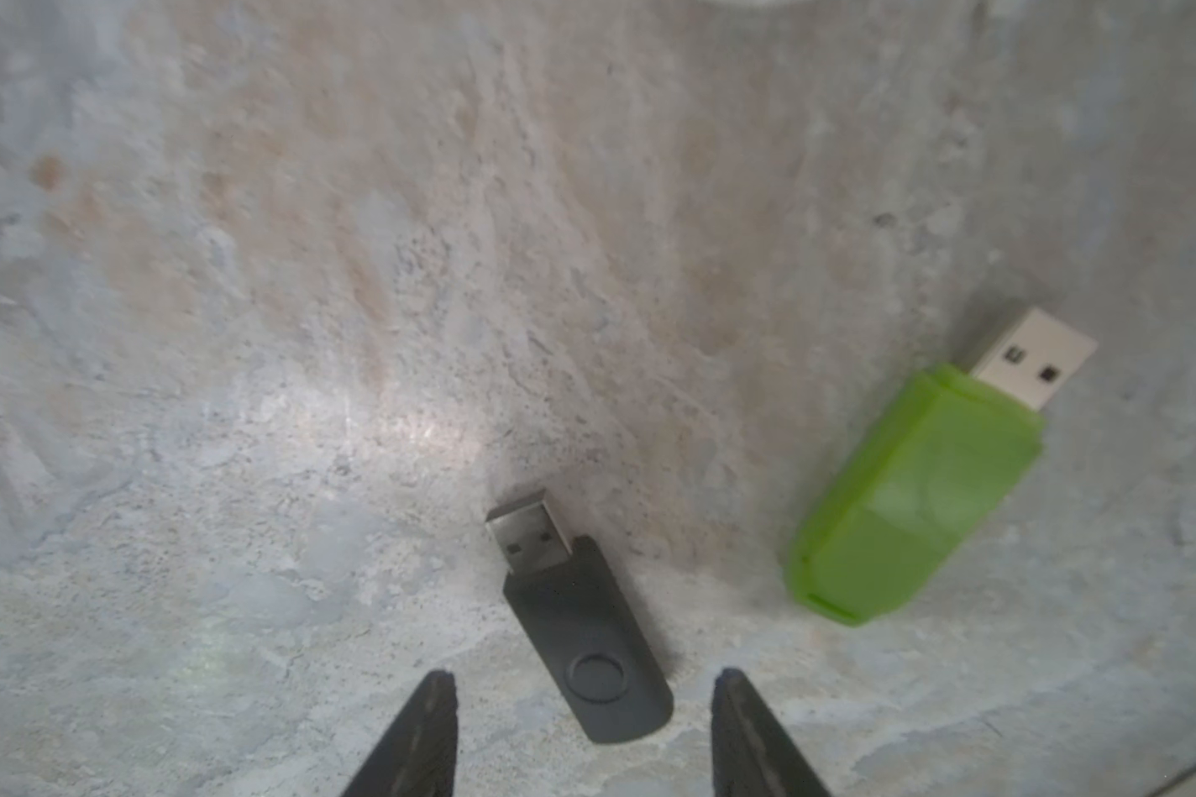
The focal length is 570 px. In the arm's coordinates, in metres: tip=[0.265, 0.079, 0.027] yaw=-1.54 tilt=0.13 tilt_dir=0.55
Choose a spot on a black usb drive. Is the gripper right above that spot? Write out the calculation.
Black usb drive: pixel (590, 644)
Spot straight below the gripper: (590, 635)
Gap right in the image ≈ 0.000 m
Gap up in the image ≈ -0.003 m
Image right, in the arm's axes = (cos(yaw), sin(yaw)) = (cos(-1.54), sin(-1.54)) = (0.031, -1.000)
Image up, in the arm's axes = (-sin(yaw), cos(yaw)) = (1.000, 0.031)
Move = gap right · image right + gap up · image up = 0.000 · (0.031, -1.000) + (-0.003) · (1.000, 0.031) = (-0.003, 0.000) m
New position = tip + move = (0.265, 0.079) + (-0.003, 0.000) = (0.262, 0.079) m
Distance to move = √((-0.003)² + 0.000²) = 0.003 m
Lined up (within 0.02 m)? 0.003 < 0.02, so yes
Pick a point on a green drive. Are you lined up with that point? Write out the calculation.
Green drive: pixel (917, 500)
Spot straight below the gripper: (590, 635)
Gap right in the image ≈ 0.052 m
Gap up in the image ≈ 0.031 m
Image right, in the arm's axes = (cos(yaw), sin(yaw)) = (cos(-1.54), sin(-1.54)) = (0.031, -1.000)
Image up, in the arm's axes = (-sin(yaw), cos(yaw)) = (1.000, 0.031)
Move = gap right · image right + gap up · image up = 0.052 · (0.031, -1.000) + 0.031 · (1.000, 0.031) = (0.033, -0.051) m
New position = tip + move = (0.265, 0.079) + (0.033, -0.051) = (0.298, 0.028) m
Distance to move = √(0.033² + (-0.051)²) = 0.061 m
Lined up (within 0.02 m)? 0.061 ≥ 0.02, so no
